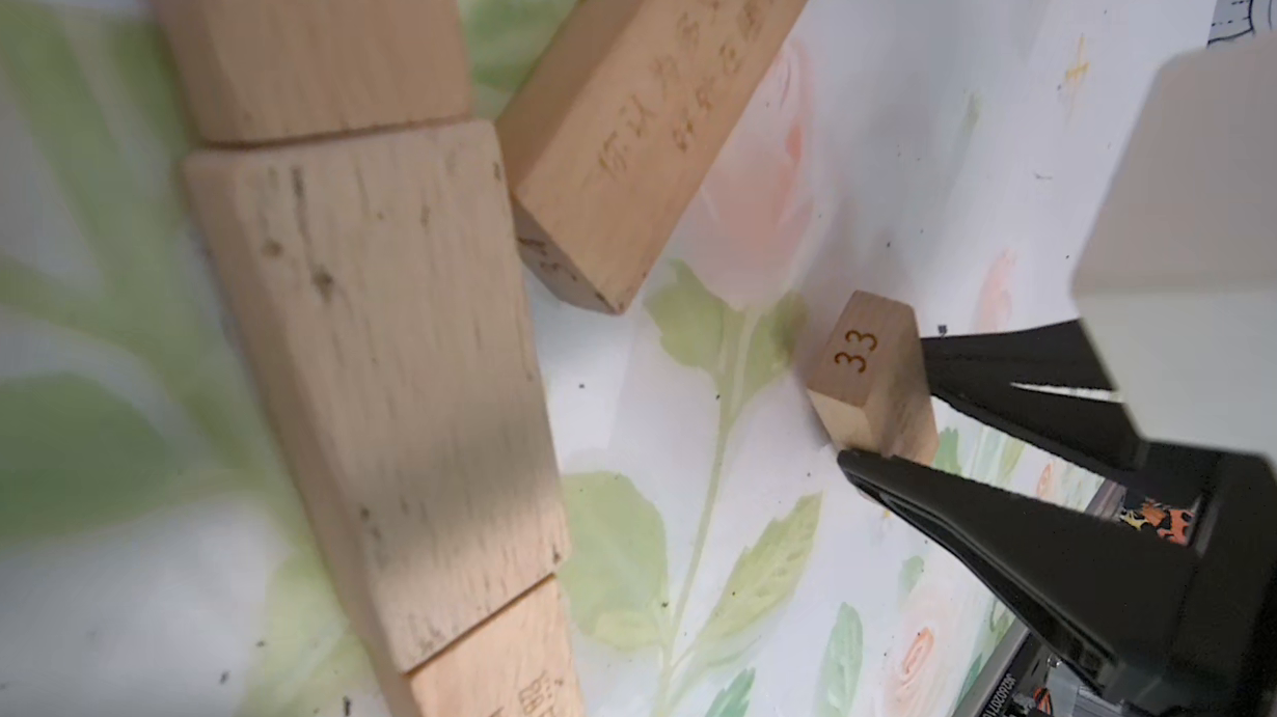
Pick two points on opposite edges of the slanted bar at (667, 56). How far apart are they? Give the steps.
True span ≈ 2.9 cm
Opposite edges: (578, 4), (748, 104)
Span in pixels = √((748 - 578)² + (104 - 4)²) = 197 px
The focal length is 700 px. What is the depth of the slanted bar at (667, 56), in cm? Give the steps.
Depth = focal length × true span / span in pixels = 700 × 2.9 / 197 = 10.3 cm
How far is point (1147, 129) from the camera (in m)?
0.070
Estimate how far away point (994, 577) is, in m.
0.152
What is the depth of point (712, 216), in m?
0.133
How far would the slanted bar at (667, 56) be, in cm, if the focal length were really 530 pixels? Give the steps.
Depth = focal length × true span / span in pixels = 530 × 2.9 / 197 = 7.8 cm
